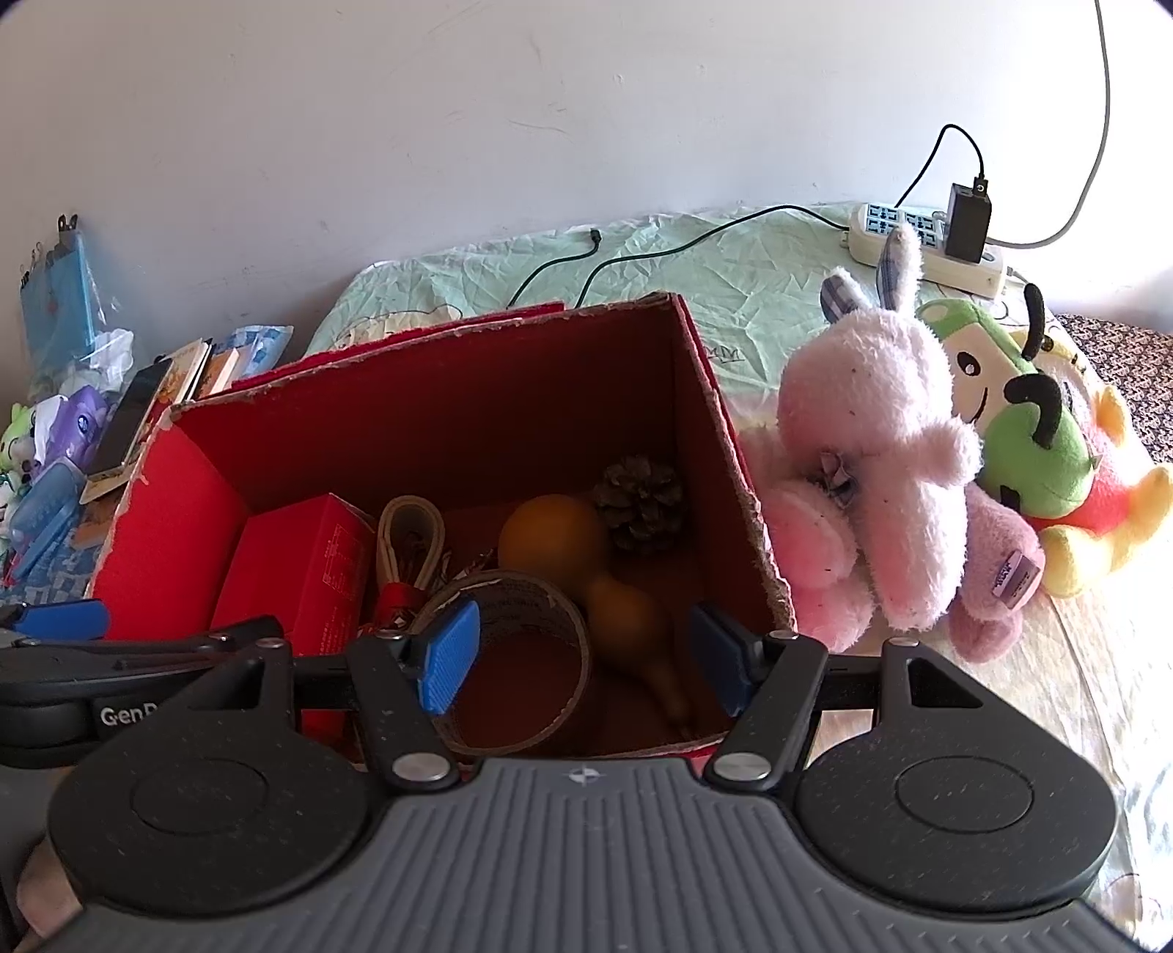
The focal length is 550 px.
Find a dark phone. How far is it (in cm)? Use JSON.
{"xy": [136, 402], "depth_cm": 46.9}
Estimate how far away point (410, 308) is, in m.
0.521
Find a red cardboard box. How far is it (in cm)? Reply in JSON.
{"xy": [478, 418], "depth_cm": 28.3}
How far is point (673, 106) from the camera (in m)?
0.473
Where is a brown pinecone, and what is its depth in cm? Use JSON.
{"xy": [637, 498], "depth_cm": 28.4}
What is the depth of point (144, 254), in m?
0.554
